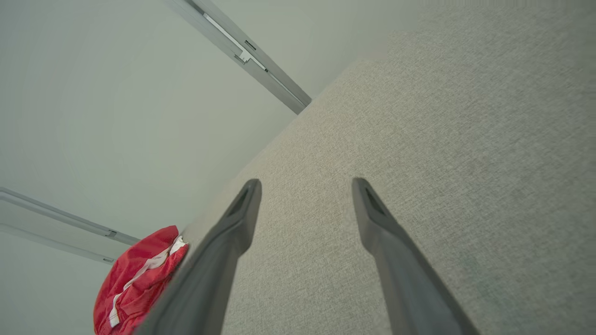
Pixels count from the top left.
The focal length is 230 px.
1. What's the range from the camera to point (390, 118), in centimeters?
The depth is 23.5 cm.
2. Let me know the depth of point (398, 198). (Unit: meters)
It's roughly 0.184 m from the lens.
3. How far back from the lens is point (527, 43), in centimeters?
17.2 cm or so.
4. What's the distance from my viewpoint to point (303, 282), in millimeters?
It's about 208 mm away.
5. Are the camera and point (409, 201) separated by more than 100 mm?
yes
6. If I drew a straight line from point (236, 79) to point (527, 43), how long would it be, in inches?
roughly 24.1 in
